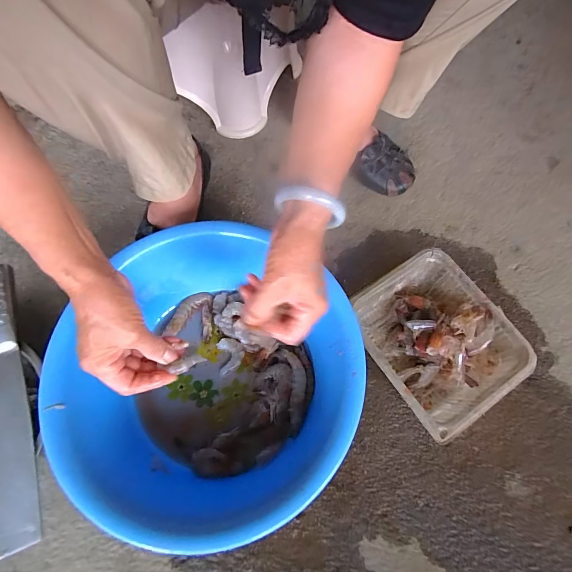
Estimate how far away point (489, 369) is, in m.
0.415
